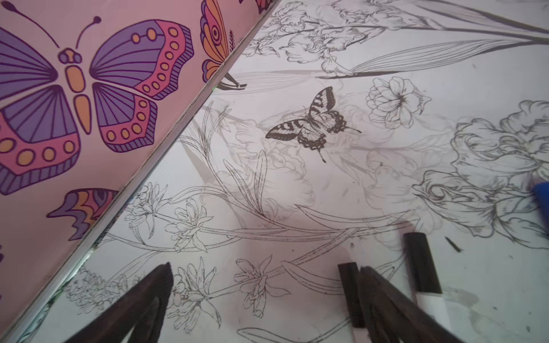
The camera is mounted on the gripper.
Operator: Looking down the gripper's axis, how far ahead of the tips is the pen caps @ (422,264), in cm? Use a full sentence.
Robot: The axial distance from the jaws to the pen caps @ (422,264) is 2.2 centimetres.
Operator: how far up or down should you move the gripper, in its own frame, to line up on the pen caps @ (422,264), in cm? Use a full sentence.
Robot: The TCP, moving up or down in the gripper frame to center on the pen caps @ (422,264), needs to go 2.0 centimetres down.
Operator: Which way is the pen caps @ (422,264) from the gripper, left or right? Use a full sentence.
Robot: To grasp the pen caps @ (422,264), the jaws have to slide right.
